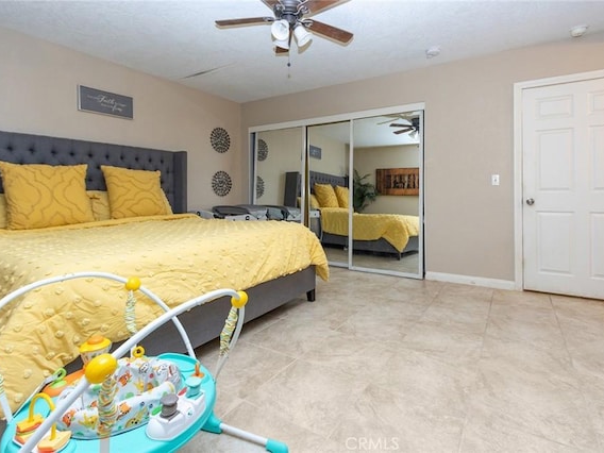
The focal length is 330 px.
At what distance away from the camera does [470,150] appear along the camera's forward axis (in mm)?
3341

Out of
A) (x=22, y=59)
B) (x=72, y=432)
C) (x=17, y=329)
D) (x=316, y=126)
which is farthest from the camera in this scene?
(x=316, y=126)

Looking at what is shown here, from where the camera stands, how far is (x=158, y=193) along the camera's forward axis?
133 inches

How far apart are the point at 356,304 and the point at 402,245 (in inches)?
54.2

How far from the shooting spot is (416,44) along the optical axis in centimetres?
303

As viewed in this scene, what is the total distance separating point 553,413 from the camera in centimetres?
136

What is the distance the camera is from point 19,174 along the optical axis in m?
2.50

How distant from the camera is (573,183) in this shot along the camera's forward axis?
2888 mm

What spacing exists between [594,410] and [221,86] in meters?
4.48

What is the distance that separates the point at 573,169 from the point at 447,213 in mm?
1129

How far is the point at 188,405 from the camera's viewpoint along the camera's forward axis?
1018 millimetres

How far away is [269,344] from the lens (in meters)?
2.07

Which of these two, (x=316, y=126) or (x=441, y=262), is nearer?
(x=441, y=262)

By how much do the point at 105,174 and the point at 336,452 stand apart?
9.93ft

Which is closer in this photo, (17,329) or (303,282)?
(17,329)

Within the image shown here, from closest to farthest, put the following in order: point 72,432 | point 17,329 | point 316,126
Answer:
1. point 72,432
2. point 17,329
3. point 316,126

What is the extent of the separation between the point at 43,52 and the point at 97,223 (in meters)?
1.68

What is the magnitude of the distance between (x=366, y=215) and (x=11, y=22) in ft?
12.2

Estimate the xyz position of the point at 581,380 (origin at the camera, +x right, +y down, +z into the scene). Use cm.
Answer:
(137, 75, 158)

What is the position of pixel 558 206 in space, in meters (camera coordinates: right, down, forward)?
(2.34, -0.18, 2.96)

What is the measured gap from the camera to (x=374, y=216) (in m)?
4.06

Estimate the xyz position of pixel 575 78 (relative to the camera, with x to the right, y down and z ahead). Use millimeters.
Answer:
(2394, -1295, 2826)

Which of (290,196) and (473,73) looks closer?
(473,73)
